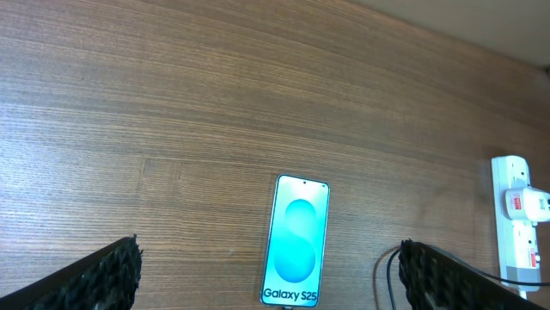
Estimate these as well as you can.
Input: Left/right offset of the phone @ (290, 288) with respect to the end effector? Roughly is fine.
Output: Right: 2 cm.
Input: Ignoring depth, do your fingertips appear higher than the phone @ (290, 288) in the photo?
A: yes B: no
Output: A
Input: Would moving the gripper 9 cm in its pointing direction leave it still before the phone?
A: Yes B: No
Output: A
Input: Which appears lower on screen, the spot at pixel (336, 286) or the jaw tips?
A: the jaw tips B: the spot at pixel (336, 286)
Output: B
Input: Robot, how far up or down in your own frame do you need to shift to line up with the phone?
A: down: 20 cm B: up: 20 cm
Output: A
